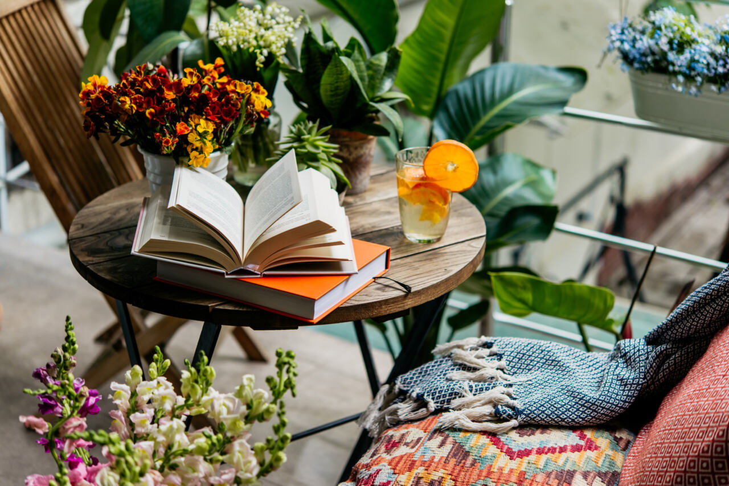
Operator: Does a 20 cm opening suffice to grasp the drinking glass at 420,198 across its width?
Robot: Yes
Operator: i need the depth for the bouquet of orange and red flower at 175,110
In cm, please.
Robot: Approx. 145.7 cm
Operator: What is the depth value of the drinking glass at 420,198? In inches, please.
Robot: Approx. 59.8 in
